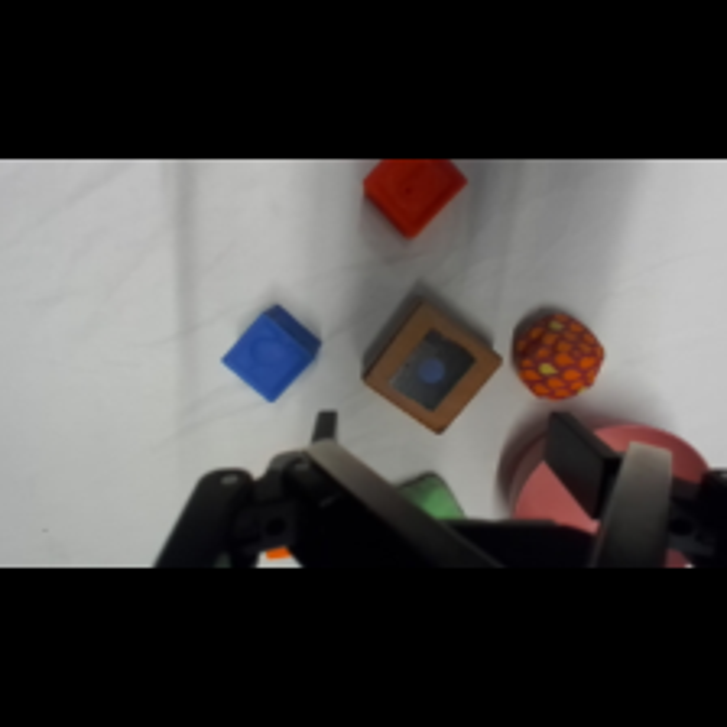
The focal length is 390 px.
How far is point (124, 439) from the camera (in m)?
0.40
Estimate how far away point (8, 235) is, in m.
0.35
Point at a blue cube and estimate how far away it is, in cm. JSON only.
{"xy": [277, 348], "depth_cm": 32.4}
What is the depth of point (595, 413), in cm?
38.5
